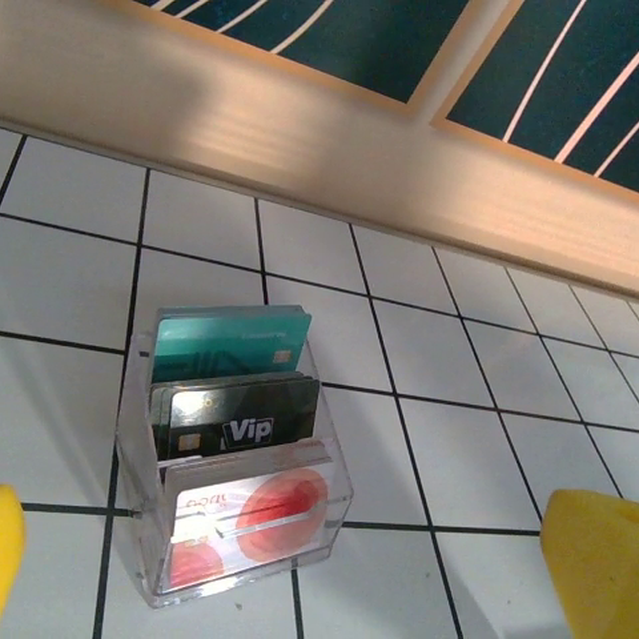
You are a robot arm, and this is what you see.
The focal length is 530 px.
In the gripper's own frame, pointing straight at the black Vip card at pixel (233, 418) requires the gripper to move down.
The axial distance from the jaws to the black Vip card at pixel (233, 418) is 152 millimeters.
